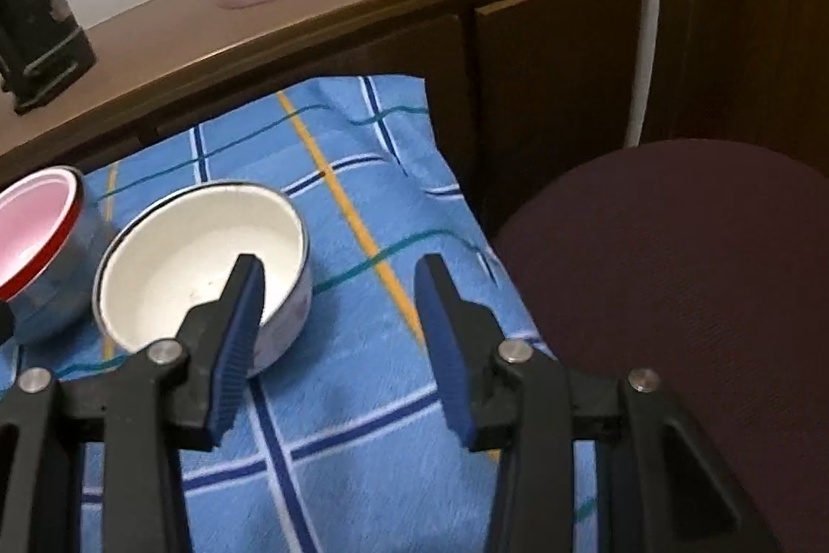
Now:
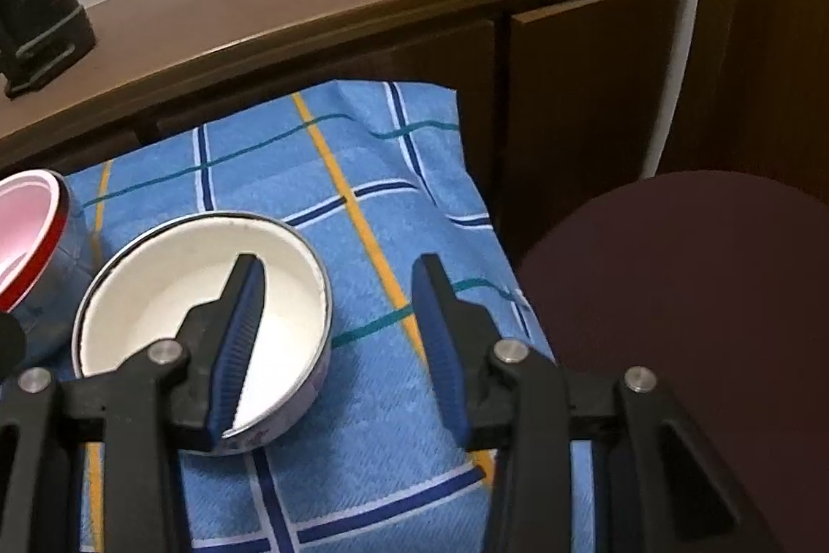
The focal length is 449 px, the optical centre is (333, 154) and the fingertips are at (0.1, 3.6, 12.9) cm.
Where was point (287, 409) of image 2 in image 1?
[275, 336]
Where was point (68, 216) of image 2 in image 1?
[83, 204]
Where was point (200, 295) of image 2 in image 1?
[202, 267]
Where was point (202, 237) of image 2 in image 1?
[201, 206]
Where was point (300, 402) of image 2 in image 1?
[286, 332]
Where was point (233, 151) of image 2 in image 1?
[226, 144]
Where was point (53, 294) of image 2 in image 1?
[71, 268]
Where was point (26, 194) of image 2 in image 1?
[45, 189]
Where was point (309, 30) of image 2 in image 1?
[289, 34]
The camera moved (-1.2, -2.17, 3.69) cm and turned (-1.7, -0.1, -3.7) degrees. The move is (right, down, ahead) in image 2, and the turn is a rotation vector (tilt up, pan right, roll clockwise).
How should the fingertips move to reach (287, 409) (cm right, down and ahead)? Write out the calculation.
In image 1: (275, 336)
Lens distortion: too large to triangulate
Depth ≈ 12.6 cm
Right of the camera ≈ -1.4 cm
Down from the camera ≈ 8.2 cm
From the fingertips = (right, down, depth) − fingertips = (-1.4, 8.2, 12.6) − (0.1, 3.6, 12.9) = (-1.5, 4.6, -0.3) cm
Is that point where the fingertips would close? no
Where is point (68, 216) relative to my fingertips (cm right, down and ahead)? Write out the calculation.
In image 1: (83, 204)
Lens distortion: too large to triangulate
Depth ≈ 19.1 cm
Right of the camera ≈ -13.0 cm
Down from the camera ≈ 3.1 cm
From the fingertips = (right, down, depth) − fingertips = (-13.0, 3.1, 19.1) − (0.1, 3.6, 12.9) = (-13.1, -0.5, 6.2) cm
Is that point where the fingertips would close? no
